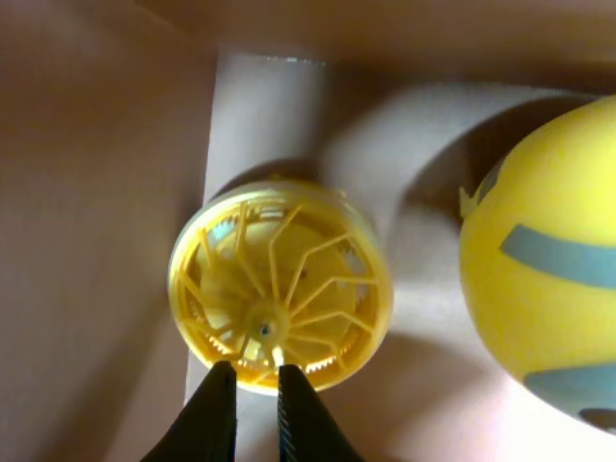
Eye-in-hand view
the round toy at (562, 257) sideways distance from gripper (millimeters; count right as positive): +51
